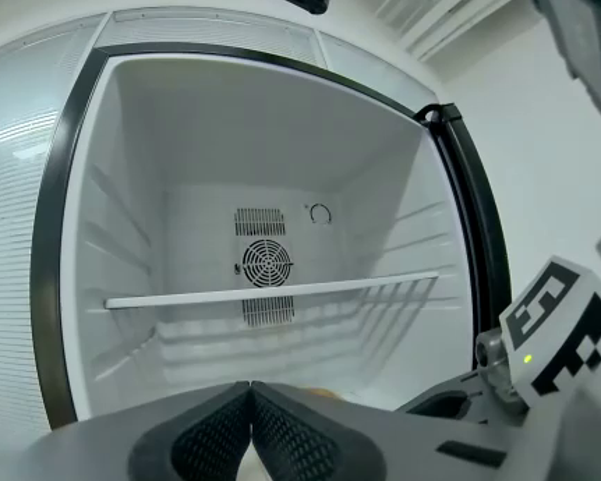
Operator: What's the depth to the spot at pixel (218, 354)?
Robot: Approximately 26.3 cm.
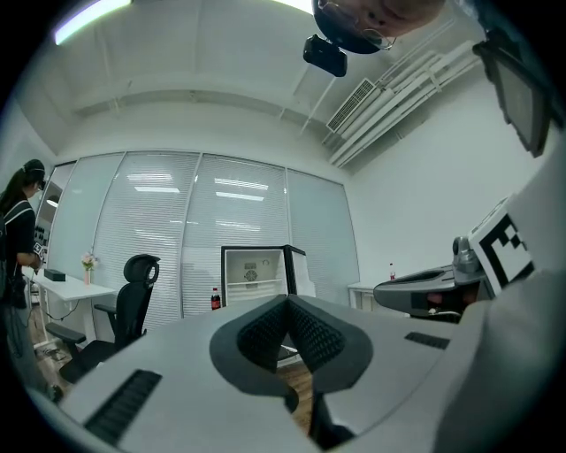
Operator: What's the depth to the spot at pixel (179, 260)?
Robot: Approximately 99.9 cm.
